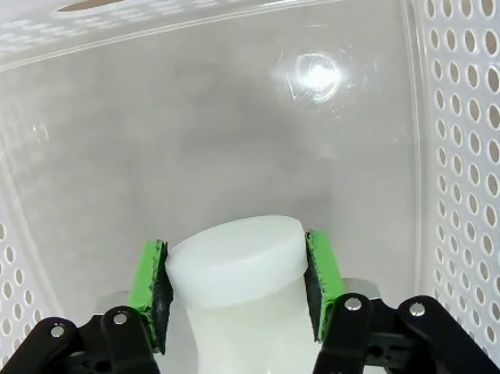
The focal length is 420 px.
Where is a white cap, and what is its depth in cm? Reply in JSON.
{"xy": [243, 260], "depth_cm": 12.9}
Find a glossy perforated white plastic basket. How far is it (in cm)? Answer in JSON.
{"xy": [338, 69], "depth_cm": 16.0}
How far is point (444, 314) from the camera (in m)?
0.087
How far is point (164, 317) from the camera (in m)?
0.122
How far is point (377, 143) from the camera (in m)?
0.168
